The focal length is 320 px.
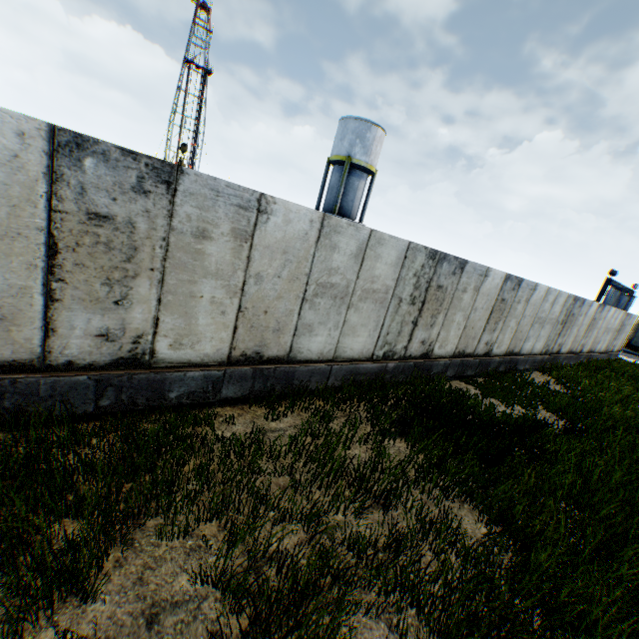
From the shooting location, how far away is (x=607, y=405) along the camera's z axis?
11742 millimetres

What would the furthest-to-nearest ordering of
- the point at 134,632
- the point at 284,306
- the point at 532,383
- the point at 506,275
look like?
1. the point at 532,383
2. the point at 506,275
3. the point at 284,306
4. the point at 134,632

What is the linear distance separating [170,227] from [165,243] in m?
0.23

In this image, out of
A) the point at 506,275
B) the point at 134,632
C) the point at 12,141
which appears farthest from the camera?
the point at 506,275

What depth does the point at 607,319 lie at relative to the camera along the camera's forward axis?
61.9ft

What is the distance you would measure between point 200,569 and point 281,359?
3.65 meters

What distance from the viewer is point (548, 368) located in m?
14.7

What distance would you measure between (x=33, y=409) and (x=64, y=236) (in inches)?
92.0

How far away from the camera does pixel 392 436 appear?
6.06 m

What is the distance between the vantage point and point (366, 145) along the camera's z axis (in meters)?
25.7

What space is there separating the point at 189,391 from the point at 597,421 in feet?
37.4

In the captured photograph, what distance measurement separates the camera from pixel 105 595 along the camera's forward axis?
2748 millimetres

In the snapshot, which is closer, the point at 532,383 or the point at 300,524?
the point at 300,524

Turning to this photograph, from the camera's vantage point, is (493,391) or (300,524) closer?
(300,524)

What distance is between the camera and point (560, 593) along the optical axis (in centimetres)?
362

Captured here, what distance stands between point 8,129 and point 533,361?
17.3 metres

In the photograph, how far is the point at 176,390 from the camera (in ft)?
17.1

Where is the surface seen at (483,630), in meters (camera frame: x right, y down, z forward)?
(1.56, 2.95, 3.03)

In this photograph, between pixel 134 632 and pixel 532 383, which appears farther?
pixel 532 383

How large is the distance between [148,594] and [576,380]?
1569cm

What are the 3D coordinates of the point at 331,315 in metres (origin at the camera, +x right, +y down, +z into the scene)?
(0.26, -0.09, 6.58)

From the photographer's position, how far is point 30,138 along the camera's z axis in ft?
10.9

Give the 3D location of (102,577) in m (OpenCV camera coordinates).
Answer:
(-1.99, 2.37, 2.93)
